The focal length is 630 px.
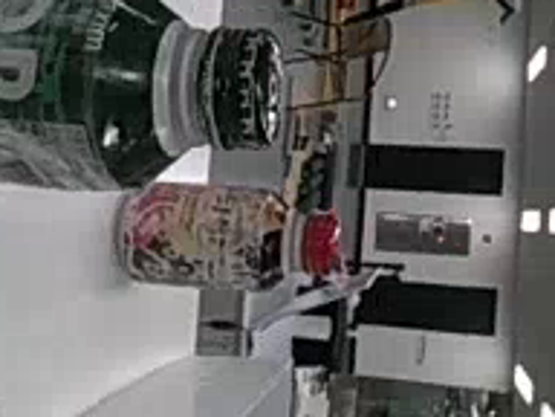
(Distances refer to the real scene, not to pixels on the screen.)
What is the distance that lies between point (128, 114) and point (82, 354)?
0.229 m

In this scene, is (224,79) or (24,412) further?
(24,412)

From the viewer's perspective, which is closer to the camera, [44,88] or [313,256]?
[44,88]

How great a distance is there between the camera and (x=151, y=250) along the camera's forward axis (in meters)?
0.381

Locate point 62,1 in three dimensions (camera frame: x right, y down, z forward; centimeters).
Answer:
(-6.2, -5.9, 17.7)

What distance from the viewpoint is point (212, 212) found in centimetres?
37.9

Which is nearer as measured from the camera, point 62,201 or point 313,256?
point 62,201

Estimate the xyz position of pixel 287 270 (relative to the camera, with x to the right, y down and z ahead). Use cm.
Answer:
(0.6, 3.7, 38.5)

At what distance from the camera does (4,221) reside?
285 mm

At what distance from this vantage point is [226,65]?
0.601 feet

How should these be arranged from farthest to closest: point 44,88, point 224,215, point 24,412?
1. point 224,215
2. point 24,412
3. point 44,88

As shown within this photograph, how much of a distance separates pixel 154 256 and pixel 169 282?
2.4cm

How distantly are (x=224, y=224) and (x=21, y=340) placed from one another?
12.6 centimetres

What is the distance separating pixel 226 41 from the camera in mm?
186

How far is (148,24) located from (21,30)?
0.035 meters

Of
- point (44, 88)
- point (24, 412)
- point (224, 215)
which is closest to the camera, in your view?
point (44, 88)

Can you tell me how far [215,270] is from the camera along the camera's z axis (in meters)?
0.379

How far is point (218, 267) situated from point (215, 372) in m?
0.135

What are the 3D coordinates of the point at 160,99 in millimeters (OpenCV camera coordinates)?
(-34, -31, 179)

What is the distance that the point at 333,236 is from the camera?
39.0 centimetres

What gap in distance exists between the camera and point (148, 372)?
0.466 metres

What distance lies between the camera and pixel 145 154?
0.188 meters
